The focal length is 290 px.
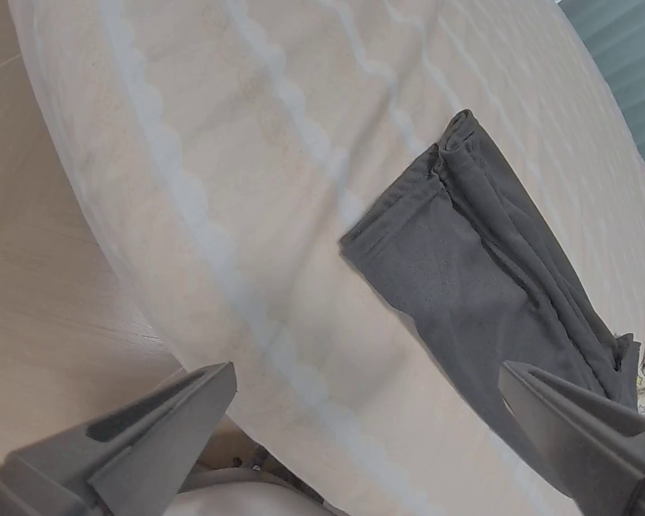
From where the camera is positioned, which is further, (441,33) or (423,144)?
(441,33)

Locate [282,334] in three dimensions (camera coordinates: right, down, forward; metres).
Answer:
(-0.020, 0.037, 0.141)

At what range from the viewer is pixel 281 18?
6.31 inches

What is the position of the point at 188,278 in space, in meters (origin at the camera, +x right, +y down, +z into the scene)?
(-0.062, 0.010, 0.130)

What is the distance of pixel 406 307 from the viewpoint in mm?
166

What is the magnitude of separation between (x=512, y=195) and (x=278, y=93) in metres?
0.211

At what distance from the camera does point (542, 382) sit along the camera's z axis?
66 mm

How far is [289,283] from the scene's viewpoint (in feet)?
0.477

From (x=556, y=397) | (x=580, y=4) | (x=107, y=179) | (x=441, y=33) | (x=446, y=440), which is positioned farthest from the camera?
(x=580, y=4)

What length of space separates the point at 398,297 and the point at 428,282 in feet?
0.073

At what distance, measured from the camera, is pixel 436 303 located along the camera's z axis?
0.560 ft

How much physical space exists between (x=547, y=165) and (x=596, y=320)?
0.212m

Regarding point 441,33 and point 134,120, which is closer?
point 134,120

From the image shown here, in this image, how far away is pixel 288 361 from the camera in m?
0.141

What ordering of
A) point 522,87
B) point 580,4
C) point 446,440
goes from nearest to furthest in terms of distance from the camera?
point 446,440
point 522,87
point 580,4

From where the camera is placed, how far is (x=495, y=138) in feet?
0.784

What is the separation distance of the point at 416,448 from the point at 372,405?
0.160 ft

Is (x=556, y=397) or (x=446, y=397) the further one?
(x=446, y=397)

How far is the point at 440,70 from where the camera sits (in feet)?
0.713

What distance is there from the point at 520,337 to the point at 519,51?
0.428 m

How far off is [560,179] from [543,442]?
37.0 centimetres

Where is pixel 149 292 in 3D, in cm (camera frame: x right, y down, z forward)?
(-8.1, 1.7, 12.7)

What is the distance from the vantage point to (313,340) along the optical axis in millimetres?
146
